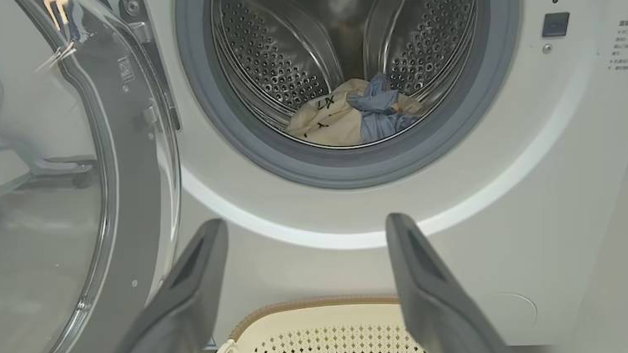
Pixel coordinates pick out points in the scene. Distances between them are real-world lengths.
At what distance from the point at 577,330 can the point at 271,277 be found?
1.598ft

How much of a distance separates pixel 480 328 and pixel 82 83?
1.002 feet

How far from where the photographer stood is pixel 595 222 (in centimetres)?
46.9

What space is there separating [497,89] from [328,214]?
0.232m

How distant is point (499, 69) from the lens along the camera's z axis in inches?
15.94

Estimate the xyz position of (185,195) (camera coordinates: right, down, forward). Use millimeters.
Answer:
(-154, 23, 480)

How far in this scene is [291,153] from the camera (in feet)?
1.563

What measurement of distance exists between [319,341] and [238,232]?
0.197m

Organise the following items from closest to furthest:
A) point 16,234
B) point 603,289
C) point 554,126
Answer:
point 16,234 → point 554,126 → point 603,289

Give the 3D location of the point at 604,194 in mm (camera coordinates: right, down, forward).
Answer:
(317, 19, 450)

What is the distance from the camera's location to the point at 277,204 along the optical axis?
1.644 feet

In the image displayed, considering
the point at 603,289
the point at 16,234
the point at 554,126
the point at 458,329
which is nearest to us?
the point at 458,329

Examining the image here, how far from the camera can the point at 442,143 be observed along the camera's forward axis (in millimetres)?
446

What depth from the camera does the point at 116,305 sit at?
1.062ft

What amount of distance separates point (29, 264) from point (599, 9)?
1.643 ft

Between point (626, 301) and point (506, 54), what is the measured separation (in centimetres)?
54.1

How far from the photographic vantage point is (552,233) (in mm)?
478

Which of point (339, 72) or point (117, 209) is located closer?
point (117, 209)

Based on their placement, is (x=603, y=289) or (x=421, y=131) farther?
(x=603, y=289)

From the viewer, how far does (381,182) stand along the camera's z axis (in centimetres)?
47.3

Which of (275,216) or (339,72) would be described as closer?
(275,216)

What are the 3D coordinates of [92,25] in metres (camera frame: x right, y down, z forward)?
(-0.137, -0.093, 0.244)

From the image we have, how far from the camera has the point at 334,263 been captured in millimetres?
516
